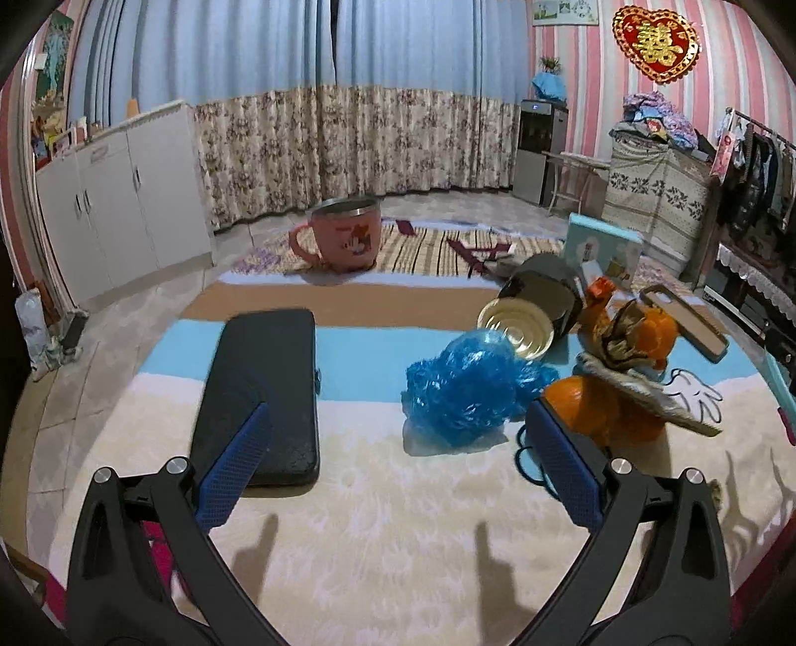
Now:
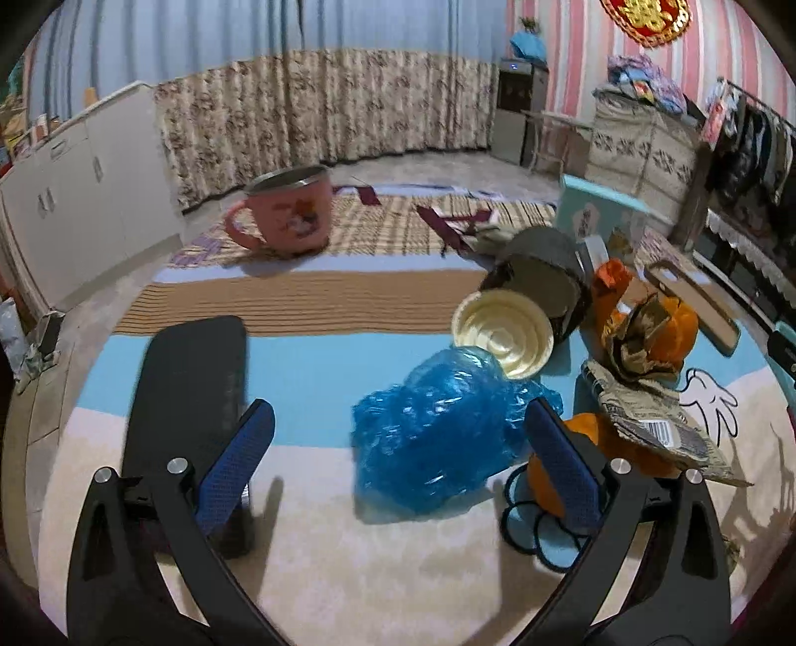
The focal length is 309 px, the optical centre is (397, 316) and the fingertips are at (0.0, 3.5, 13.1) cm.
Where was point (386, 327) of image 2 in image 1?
[426, 324]
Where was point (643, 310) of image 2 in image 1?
[624, 313]
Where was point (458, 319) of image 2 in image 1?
[482, 317]
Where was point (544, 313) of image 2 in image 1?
[547, 316]
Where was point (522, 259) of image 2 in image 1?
[529, 275]
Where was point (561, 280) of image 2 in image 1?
[560, 290]
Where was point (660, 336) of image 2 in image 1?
[641, 335]
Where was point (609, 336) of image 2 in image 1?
[598, 333]
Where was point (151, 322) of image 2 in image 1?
[221, 312]
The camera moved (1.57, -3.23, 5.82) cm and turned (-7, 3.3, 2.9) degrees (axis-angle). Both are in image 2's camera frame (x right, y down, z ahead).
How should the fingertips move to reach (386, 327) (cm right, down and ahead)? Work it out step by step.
Same point in image 1: (426, 324)
Lens distortion: small
Corrected for the turn = (426, 324) rotated by (7, -3.3, -2.9) degrees = (408, 285)
Parallax in y = 285 - 327 = -42 px
Pixels from centre = 285 - 316 = -31 px
Depth = (focal length × move down - pixels from centre × move ahead) / parallax = (309 × (-3.23) - (-31) × 5.82) / (-42) = (-998.07 - (-180.42)) / (-42) = -817.65 / (-42) = 19.5 cm
Right of the camera = (x - centre x) × depth / focal length = (386 - 397) × 19.5 / 309 = -0.7 cm
Down from the camera = (y - centre y) × depth / focal length = (327 - 316) × 19.5 / 309 = 0.7 cm
From the fingertips = (right, down, depth) - fingertips = (-0.7, 0.7, 19.5) - (0.0, 3.5, 13.1) = (-0.7, -2.8, 6.4) cm
Between the fingers? no
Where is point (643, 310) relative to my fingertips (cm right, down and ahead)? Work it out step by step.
Same point in image 1: (624, 313)
Lens distortion: large, but it has little effect on this depth
Corrected for the turn = (624, 313) rotated by (7, -3.3, -2.9) degrees = (599, 265)
Parallax in y = 265 - 310 = -45 px
Pixels from centre = 265 - 316 = -51 px
Depth = (focal length × move down - pixels from centre × move ahead) / parallax = (309 × (-3.23) - (-51) × 5.82) / (-45) = (-998.07 - (-296.82)) / (-45) = -701.25 / (-45) = 15.6 cm
Right of the camera ≈ 16.2 cm
Down from the camera ≈ -0.4 cm
From the fingertips = (right, down, depth) - fingertips = (16.2, -0.4, 15.6) - (0.0, 3.5, 13.1) = (16.2, -3.9, 2.5) cm
Between the fingers? no
